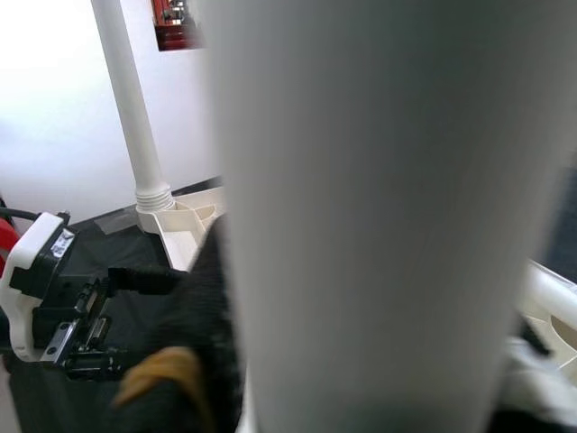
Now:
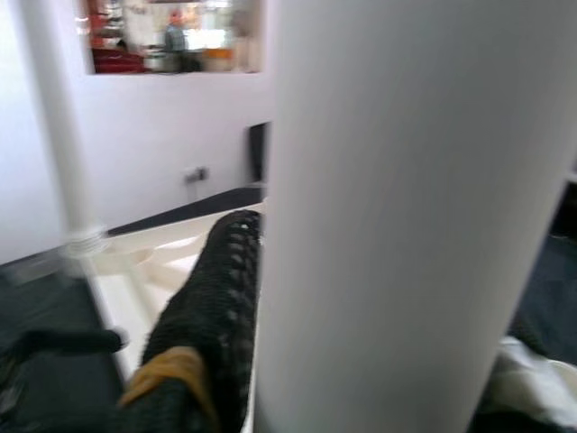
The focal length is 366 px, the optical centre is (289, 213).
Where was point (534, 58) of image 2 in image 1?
out of view
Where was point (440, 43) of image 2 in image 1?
out of view
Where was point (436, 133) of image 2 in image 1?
out of view
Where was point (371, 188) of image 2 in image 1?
out of view
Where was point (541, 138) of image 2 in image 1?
out of view
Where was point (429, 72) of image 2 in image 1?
out of view
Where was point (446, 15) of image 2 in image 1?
out of view
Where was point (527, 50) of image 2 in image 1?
out of view
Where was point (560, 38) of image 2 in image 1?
out of view
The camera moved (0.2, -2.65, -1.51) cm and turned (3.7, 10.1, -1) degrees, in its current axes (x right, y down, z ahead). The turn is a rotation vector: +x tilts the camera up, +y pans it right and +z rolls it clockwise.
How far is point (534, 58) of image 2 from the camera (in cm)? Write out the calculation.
Same point in image 1: out of view, so can't triangulate
Depth ≈ 4.5 cm
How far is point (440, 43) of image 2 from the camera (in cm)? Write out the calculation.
Same point in image 1: out of view, so can't triangulate
Depth ≈ 4.5 cm
